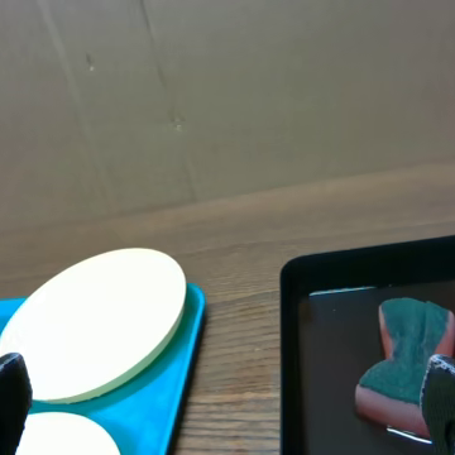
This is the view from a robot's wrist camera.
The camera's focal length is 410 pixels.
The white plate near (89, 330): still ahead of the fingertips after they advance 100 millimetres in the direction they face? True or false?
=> true
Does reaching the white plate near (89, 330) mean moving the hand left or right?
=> Left, that's it.
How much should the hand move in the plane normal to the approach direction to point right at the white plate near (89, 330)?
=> It's 133 millimetres to the left and 188 millimetres down.
